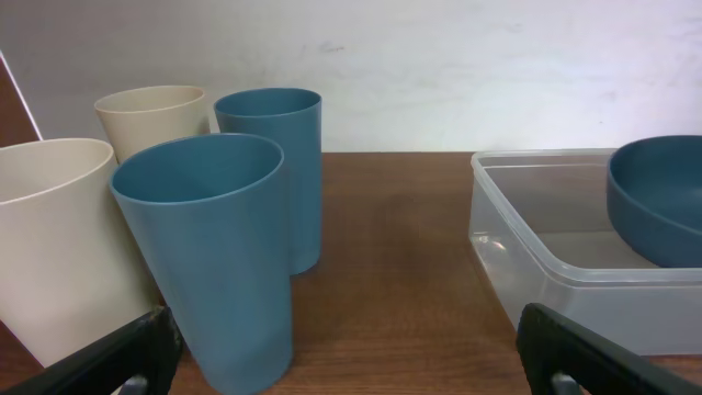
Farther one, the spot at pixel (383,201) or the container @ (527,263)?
The spot at pixel (383,201), by depth.
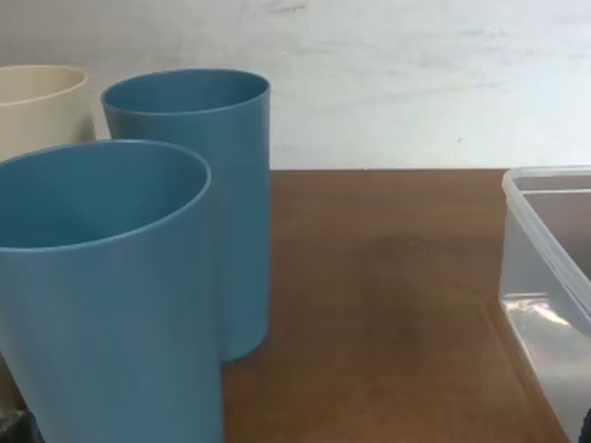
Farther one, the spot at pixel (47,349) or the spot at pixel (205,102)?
The spot at pixel (205,102), by depth.
